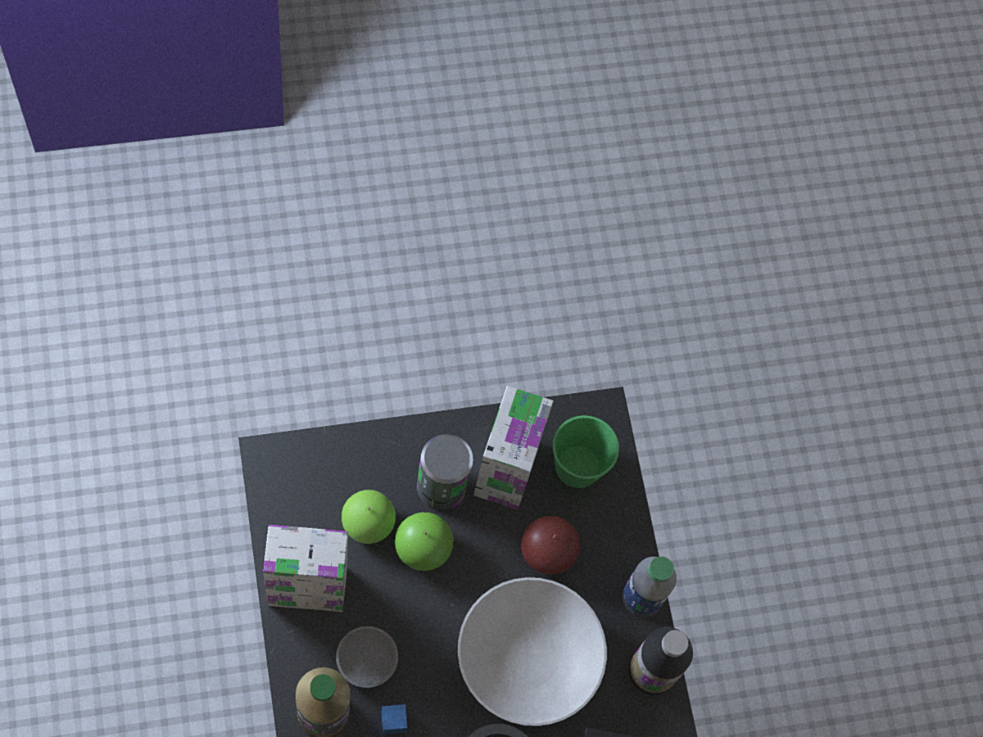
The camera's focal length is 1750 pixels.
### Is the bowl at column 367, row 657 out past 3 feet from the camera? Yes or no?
Yes

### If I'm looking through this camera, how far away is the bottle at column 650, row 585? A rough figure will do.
Approx. 7 feet

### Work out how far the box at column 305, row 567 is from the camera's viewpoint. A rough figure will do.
Approx. 7 feet

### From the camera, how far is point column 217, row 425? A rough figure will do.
Approx. 10 feet

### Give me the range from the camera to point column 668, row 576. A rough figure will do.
Approx. 7 feet

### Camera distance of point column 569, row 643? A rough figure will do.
Approx. 7 feet

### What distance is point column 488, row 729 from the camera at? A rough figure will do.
Approx. 7 feet

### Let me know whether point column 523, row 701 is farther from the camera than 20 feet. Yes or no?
No

